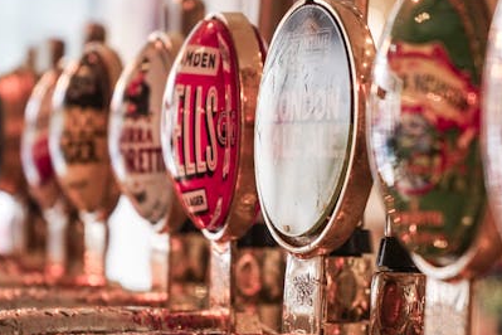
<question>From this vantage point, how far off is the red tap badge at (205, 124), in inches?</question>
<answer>Roughly 35.7 in.</answer>
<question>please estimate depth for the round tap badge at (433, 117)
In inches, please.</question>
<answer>27.7 in or so.</answer>
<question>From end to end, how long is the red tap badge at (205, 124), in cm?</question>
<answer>I'd put the red tap badge at (205, 124) at 9.6 cm.</answer>
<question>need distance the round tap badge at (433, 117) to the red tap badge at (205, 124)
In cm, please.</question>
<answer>approx 21.9 cm</answer>
